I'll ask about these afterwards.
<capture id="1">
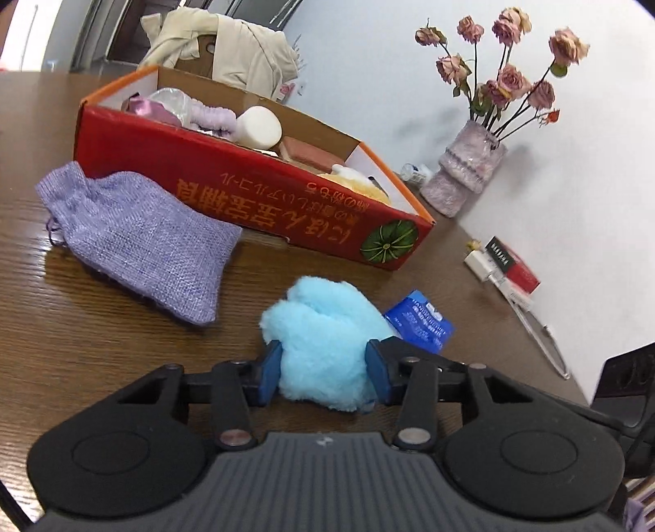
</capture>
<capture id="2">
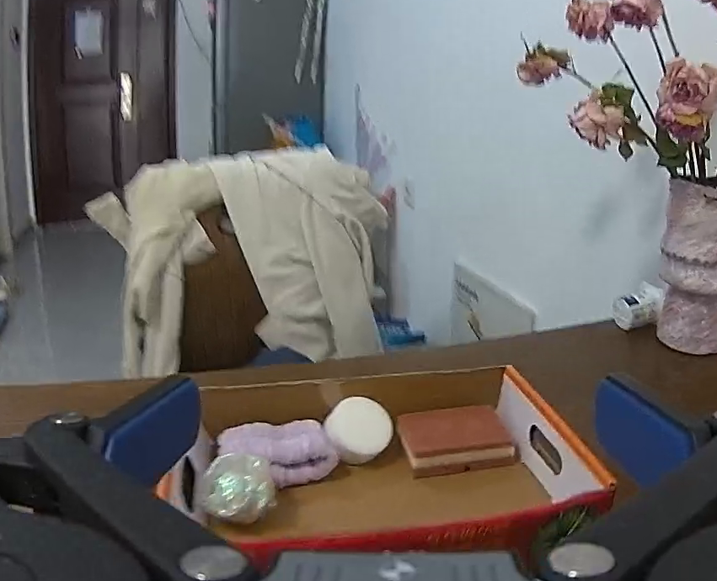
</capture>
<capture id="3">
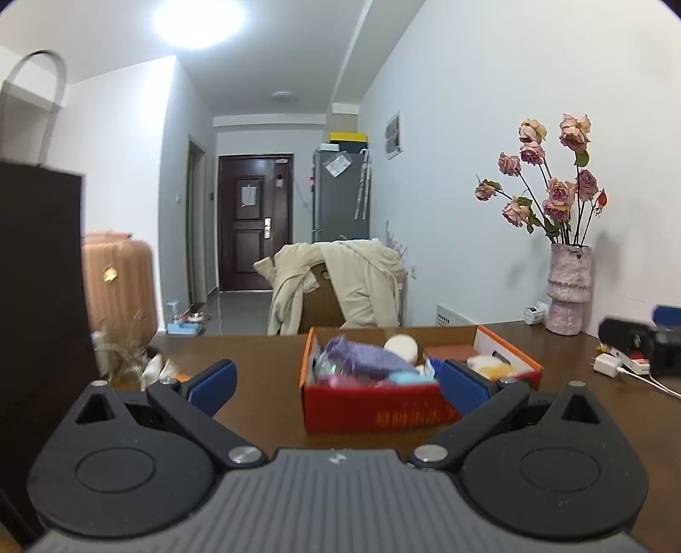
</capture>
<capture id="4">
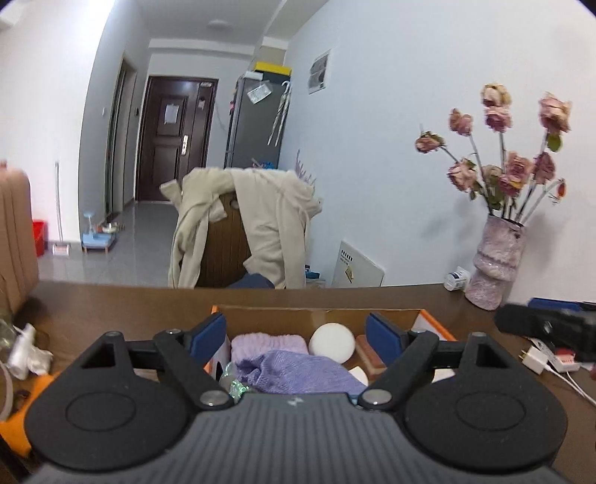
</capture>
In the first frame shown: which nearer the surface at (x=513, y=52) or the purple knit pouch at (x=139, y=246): purple knit pouch at (x=139, y=246)
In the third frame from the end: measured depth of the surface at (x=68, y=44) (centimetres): 408
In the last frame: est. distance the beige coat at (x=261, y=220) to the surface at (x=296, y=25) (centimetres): 276
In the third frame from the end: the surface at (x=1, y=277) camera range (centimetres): 319
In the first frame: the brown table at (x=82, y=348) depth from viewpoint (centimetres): 11
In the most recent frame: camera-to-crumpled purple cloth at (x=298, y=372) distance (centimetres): 26
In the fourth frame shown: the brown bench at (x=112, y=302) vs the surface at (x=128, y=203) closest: brown bench at (x=112, y=302)
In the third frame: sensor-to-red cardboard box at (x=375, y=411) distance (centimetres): 35
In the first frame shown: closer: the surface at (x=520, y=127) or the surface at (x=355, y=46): surface at (x=520, y=127)
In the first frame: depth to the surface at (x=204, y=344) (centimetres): 15
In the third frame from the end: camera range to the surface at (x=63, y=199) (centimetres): 441
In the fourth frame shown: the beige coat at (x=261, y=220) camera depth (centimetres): 101
